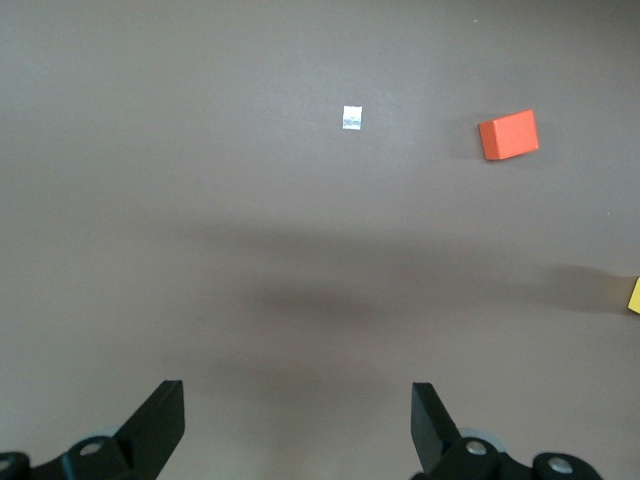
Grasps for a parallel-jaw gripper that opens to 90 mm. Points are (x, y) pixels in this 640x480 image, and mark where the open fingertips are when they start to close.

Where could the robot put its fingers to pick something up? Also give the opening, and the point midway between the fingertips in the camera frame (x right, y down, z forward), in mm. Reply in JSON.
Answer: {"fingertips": [[500, 106], [508, 165]], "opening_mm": 74, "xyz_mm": [232, -138, 492]}

